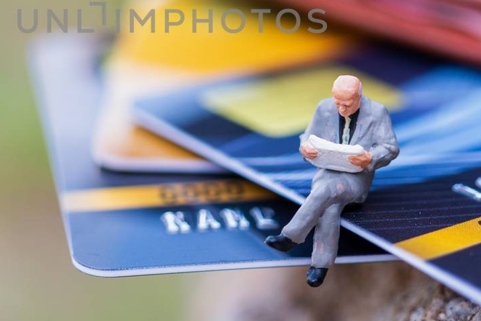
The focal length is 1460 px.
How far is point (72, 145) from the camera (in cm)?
13.3
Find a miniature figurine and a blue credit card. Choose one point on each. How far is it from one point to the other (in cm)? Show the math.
Miniature figurine: at (331, 179), depth ≈ 10.9 cm
Blue credit card: at (151, 202), depth ≈ 12.1 cm
Difference across the image ≈ 1.4 cm
Depth difference = 12.1 - 10.9 = 1.2 cm
Straight-line distance = √(difference across the image² + depth difference²) = √(1.4² + 1.2²) = 1.8 cm
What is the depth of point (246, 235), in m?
0.115
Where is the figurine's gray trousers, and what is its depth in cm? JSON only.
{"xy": [325, 212], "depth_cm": 10.9}
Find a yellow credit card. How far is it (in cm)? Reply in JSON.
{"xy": [189, 62], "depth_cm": 14.9}
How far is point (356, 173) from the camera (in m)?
0.110
